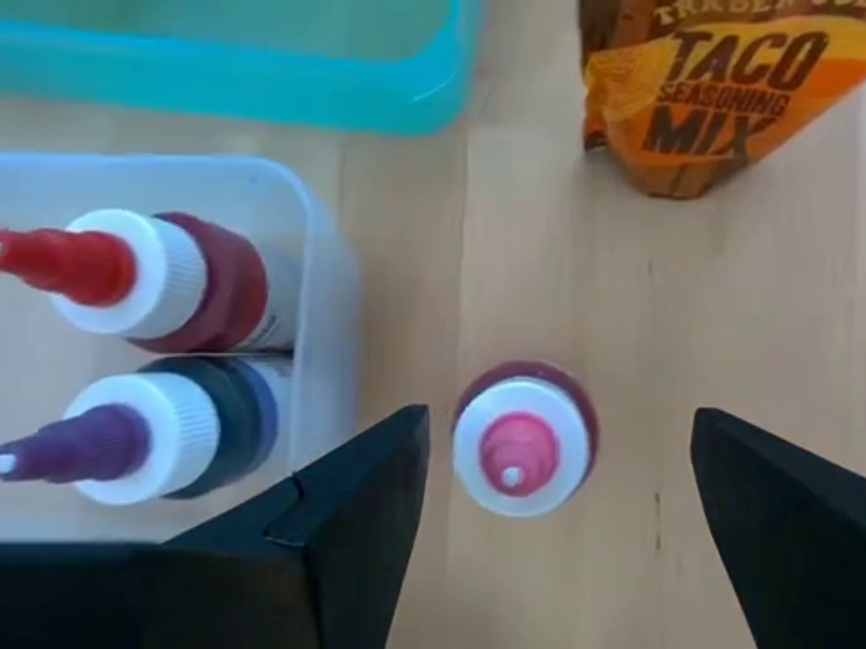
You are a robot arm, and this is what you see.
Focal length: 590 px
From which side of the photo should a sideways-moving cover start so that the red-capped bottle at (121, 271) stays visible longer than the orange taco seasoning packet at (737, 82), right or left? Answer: Right
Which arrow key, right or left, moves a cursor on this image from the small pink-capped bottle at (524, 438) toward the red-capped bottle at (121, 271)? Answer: Left
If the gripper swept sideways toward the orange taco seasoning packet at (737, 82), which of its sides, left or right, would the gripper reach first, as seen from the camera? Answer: Left
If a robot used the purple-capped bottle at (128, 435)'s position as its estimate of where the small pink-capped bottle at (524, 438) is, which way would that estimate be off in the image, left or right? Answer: Left
